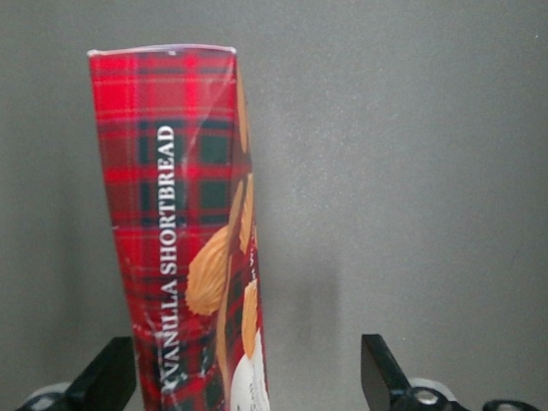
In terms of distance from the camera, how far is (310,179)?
0.222m

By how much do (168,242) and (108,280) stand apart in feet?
0.452

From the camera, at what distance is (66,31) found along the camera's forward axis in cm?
20.6

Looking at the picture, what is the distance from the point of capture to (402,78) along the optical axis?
0.731ft

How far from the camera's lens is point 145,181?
0.099 m

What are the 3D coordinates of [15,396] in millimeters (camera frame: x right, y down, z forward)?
(-147, 109, 217)

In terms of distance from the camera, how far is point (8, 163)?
0.209 meters

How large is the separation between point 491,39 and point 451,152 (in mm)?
69

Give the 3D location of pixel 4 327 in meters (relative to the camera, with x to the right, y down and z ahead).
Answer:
(-0.151, 0.068, 0.214)

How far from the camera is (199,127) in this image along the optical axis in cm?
10.0

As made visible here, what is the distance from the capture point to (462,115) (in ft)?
0.746

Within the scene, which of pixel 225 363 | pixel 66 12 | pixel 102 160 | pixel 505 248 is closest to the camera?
pixel 102 160

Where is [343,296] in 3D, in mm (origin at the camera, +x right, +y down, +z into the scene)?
(41, 54, 229)

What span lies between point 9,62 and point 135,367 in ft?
0.565

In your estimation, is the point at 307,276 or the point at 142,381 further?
the point at 307,276

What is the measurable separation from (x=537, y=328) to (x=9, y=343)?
0.315 metres

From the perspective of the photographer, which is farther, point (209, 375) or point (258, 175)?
point (258, 175)

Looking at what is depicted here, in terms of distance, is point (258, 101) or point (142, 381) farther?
point (258, 101)

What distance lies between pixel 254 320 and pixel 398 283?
0.115 metres

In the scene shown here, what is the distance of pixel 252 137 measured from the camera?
0.716 feet

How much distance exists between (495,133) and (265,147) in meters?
0.136

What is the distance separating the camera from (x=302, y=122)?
0.721ft

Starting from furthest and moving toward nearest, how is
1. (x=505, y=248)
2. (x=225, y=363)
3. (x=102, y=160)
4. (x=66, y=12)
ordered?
(x=505, y=248), (x=66, y=12), (x=225, y=363), (x=102, y=160)
